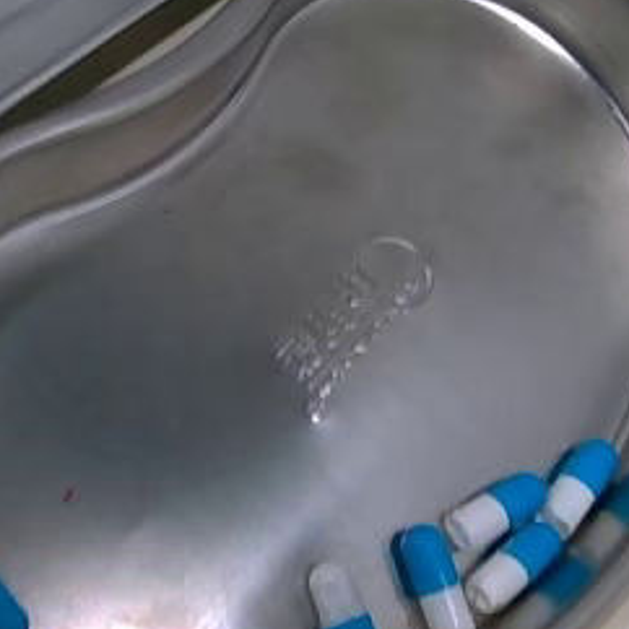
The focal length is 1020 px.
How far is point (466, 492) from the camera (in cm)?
18.2
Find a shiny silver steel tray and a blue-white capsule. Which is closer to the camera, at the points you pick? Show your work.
Shiny silver steel tray: pixel (443, 167), depth: about 20.0 cm
Blue-white capsule: pixel (505, 505), depth: about 17.4 cm
Compare the depths: 17.4 < 20.0
Answer: blue-white capsule
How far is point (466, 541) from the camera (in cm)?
17.1
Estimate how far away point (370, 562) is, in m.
0.171
